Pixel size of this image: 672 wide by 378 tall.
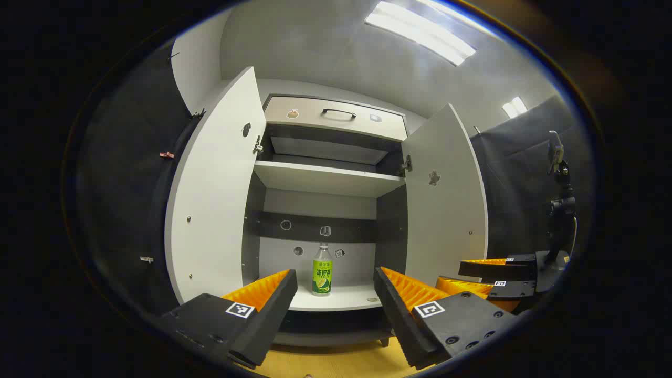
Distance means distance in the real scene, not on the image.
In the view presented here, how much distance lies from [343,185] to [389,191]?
19.0 cm

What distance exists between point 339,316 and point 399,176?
0.718m

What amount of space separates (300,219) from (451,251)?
54.8cm

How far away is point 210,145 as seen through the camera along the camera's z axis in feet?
0.682

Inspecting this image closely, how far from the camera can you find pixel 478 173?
0.239 meters

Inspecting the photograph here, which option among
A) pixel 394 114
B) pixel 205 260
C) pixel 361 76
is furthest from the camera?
pixel 361 76

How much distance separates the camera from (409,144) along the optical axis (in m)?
0.501

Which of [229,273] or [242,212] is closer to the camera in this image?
[229,273]

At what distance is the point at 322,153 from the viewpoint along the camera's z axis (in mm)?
703

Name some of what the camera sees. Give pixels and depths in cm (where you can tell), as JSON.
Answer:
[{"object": "bottle", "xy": [323, 270], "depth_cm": 46.5}, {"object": "grey ceiling", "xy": [326, 46]}, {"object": "light wooden floor", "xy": [336, 363]}, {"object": "bottom shelf", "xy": [341, 300], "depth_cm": 43.4}]

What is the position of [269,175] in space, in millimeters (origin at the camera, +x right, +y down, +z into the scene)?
(-222, -60, 529)

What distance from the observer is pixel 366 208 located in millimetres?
727

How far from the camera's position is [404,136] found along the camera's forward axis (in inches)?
21.68

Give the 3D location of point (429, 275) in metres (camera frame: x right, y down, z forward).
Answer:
(0.235, 0.240, 0.323)

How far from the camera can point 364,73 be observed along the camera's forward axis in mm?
1300

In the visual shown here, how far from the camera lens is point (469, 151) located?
260 millimetres

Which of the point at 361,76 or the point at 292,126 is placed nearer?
the point at 292,126

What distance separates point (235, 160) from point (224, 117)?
0.114 m
